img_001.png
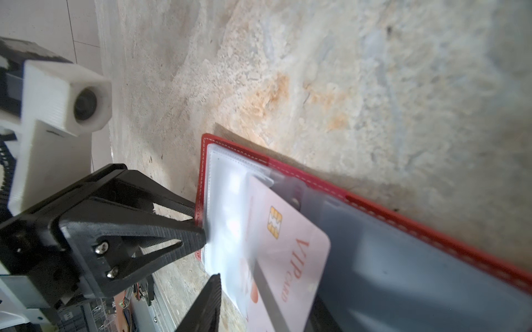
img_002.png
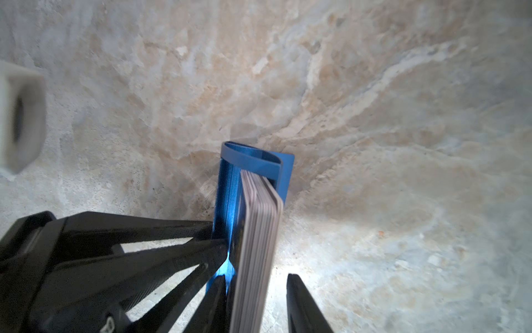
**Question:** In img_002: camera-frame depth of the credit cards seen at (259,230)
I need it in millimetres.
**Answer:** ~66 mm

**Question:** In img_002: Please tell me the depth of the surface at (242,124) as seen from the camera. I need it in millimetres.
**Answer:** ~123 mm

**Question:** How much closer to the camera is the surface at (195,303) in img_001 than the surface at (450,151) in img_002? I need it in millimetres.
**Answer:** 21 mm

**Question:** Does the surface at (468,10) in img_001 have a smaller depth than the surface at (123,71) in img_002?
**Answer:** Yes

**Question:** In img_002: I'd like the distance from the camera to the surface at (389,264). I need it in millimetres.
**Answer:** ~115 mm

